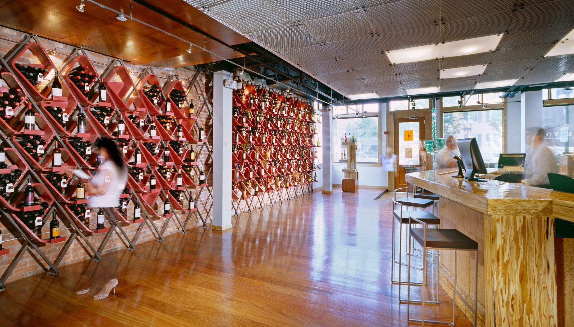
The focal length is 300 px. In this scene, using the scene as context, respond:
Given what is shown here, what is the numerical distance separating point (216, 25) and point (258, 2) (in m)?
0.77

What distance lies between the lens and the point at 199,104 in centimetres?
548

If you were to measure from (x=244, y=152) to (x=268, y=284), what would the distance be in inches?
147

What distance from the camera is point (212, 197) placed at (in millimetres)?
5539

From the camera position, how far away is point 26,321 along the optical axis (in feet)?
7.87

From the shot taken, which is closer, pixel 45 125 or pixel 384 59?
pixel 45 125

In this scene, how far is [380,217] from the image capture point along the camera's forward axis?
6.11 meters

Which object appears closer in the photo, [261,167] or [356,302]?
[356,302]

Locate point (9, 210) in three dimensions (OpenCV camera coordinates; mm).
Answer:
(-2804, 480, 3025)

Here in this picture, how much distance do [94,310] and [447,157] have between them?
592 cm

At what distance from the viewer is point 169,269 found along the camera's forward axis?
11.4ft

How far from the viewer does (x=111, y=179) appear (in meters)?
3.96

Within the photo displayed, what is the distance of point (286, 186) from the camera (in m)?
8.40

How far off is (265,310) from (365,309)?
86 cm

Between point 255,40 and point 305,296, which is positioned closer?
point 305,296

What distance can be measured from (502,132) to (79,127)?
10.5 metres

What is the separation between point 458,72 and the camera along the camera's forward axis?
562 centimetres

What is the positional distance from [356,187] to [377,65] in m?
5.63

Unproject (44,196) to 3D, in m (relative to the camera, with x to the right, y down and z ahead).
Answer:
(-2.73, 0.38, 3.37)

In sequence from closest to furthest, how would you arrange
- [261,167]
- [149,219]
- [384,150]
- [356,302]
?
[356,302] < [149,219] < [261,167] < [384,150]

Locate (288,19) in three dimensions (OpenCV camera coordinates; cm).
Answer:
(1, -156, 324)

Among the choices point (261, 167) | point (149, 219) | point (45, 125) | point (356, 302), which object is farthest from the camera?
point (261, 167)

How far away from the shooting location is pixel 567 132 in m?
8.04
